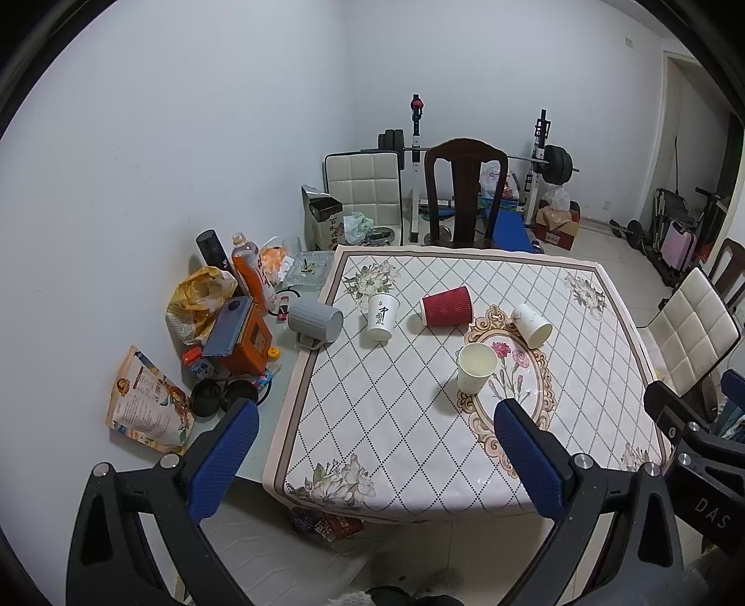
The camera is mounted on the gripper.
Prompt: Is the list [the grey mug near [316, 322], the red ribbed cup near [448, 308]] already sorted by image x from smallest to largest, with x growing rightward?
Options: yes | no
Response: yes

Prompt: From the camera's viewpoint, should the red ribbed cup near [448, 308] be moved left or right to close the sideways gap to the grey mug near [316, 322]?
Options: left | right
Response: left

